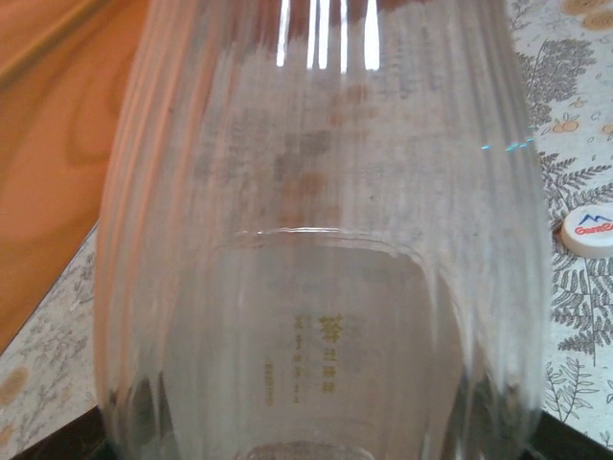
[INFO] estimated 3D distance, the spot at (42, 186) to the spot at (103, 125): 5.2 inches
[INFO] the spot at (51, 278) to the spot at (2, 98) dist: 9.3 inches
[INFO] proximity winner the spot at (594, 256) vs the spot at (23, 308): the spot at (594, 256)
[INFO] viewer distance to the spot at (42, 186): 19.6 inches
[INFO] the spot at (2, 98) distance from viewpoint: 18.1 inches
